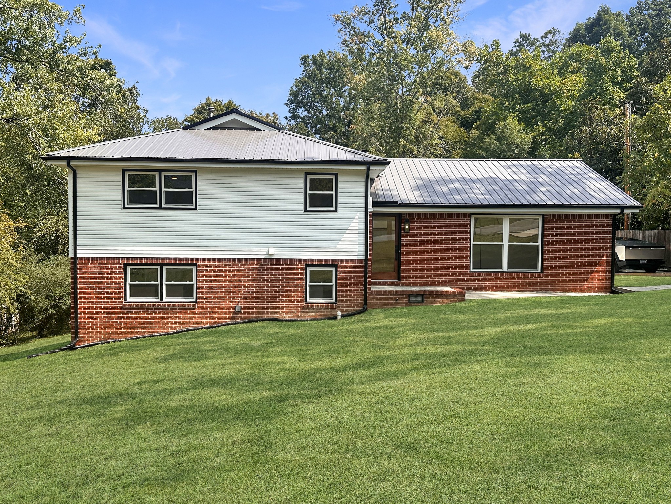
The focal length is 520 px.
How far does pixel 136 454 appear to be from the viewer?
5.03 metres

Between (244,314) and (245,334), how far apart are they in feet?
7.04

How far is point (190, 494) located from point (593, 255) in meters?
14.2

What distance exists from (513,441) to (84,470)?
3975 millimetres

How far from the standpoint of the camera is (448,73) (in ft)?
117

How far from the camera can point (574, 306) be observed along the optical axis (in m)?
12.2

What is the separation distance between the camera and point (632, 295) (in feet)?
44.8

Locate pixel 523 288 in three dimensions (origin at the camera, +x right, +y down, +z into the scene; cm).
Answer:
(556, 109, 1530)

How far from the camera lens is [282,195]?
1369 centimetres

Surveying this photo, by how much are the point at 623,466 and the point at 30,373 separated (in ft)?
33.0

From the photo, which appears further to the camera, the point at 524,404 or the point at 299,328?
the point at 299,328

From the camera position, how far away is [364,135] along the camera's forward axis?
36.5 metres

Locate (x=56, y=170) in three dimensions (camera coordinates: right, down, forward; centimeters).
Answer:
(-1158, -337, 2153)

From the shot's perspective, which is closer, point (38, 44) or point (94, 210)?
point (94, 210)

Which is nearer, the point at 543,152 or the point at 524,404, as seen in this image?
the point at 524,404

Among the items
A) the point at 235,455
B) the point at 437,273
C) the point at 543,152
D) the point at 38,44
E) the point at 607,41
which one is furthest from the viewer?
the point at 607,41

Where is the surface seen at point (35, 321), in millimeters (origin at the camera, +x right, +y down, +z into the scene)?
(-10363, 2403, 17875)

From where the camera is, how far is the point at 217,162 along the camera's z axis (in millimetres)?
13086

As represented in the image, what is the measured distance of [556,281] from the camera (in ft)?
50.1

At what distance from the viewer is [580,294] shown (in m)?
14.8

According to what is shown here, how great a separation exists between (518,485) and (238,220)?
35.3 feet

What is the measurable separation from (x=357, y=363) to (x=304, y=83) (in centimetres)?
5099

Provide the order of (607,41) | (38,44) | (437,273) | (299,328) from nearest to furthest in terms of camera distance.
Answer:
(299,328), (437,273), (38,44), (607,41)
